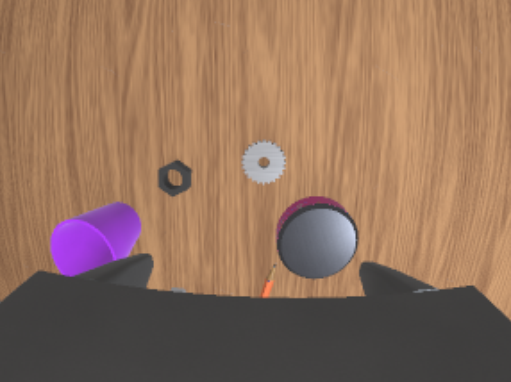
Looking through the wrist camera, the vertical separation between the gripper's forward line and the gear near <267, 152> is 2.2cm up.
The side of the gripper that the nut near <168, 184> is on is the left.
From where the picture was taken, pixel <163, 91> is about 31.5cm away.
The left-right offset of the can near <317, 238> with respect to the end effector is 5.7cm to the right.
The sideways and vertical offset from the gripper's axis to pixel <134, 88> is 13.4cm to the left and 9.2cm up.
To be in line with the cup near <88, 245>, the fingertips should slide 18.8cm to the left.
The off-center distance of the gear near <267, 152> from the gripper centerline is 0.8cm to the right.
